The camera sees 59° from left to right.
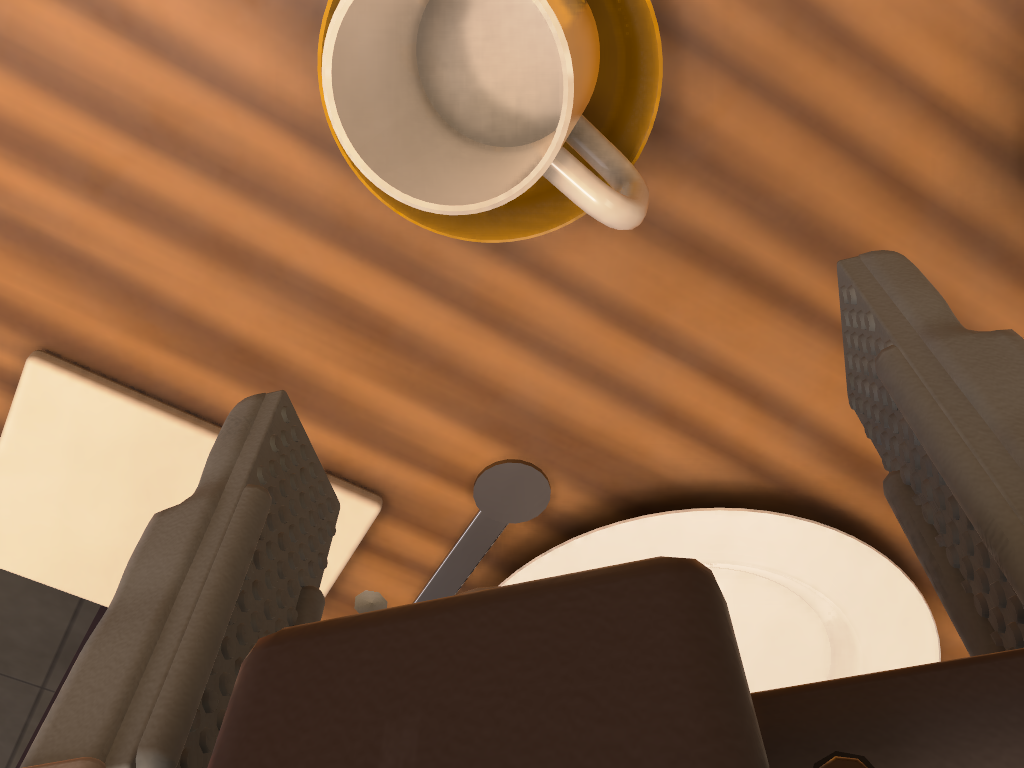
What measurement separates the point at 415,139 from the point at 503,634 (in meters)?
0.28

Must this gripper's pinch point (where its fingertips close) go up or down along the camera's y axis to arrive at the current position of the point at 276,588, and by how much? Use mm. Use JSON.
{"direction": "down", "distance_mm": 30}

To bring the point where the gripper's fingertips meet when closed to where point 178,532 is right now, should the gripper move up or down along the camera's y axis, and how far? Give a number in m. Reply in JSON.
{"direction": "down", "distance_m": 0.019}

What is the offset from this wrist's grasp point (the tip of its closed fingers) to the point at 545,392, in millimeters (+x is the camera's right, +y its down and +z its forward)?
(7, 3, 273)

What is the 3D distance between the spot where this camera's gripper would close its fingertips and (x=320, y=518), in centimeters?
4.9

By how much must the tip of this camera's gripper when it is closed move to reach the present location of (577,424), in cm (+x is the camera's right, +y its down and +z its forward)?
(2.3, 1.8, 28.3)

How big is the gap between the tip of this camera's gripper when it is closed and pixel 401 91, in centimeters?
20.1

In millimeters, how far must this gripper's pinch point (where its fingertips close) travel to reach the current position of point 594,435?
290

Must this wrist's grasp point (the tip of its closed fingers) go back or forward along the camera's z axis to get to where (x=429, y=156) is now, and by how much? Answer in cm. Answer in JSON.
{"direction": "forward", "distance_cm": 15.5}

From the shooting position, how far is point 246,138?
0.37 meters

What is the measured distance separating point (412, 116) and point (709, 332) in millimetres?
172

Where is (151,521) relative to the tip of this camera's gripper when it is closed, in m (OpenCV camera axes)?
(-0.063, 0.019, -0.026)

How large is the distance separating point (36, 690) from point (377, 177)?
5.829 feet

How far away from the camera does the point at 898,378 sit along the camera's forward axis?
11.6 centimetres

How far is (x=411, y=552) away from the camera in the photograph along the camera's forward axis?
0.49 metres

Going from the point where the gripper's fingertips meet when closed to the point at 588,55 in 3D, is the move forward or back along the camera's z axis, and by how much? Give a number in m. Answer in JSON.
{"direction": "forward", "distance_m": 0.131}

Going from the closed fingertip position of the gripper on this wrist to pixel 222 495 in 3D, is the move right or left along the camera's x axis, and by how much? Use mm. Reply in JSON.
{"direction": "left", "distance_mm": 53}

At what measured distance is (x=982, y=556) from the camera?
10.3cm

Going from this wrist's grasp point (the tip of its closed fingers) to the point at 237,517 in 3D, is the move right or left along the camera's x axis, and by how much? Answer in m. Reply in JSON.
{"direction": "left", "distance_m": 0.049}

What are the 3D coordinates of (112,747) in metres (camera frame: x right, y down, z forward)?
(-0.044, 0.040, 0.098)
